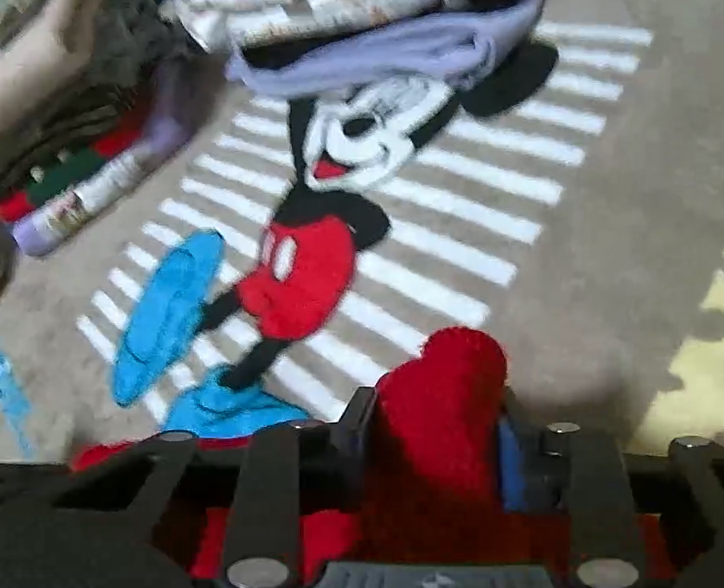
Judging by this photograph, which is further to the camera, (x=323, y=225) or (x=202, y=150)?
(x=202, y=150)

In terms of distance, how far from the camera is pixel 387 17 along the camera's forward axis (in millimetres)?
350

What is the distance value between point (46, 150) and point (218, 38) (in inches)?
7.47

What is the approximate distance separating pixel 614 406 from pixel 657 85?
0.548 feet

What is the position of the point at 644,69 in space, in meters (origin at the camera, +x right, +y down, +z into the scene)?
(0.144, -0.116, 0.268)

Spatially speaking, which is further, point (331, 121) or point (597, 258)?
point (331, 121)

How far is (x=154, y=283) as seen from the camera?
0.40 meters

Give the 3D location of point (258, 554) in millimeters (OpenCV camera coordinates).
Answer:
(-12, 30, 63)

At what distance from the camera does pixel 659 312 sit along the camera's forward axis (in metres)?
0.21

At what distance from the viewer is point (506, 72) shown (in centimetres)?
31.7

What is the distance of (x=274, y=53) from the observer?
1.422 ft

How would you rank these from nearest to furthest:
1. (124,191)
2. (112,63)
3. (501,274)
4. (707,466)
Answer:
(707,466) → (501,274) → (112,63) → (124,191)

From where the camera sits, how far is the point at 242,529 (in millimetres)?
68

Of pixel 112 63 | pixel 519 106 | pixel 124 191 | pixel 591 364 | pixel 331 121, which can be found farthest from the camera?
pixel 124 191

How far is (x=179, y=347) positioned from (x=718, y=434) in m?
0.29

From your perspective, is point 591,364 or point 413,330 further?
point 413,330

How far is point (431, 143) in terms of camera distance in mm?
318

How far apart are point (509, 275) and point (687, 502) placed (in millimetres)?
188

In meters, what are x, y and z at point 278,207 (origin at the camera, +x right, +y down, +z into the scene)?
(-0.052, -0.053, 0.364)

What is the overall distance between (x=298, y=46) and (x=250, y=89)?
0.07 metres

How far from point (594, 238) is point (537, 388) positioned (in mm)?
70

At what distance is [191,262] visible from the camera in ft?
1.27

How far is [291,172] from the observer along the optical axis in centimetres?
37.7
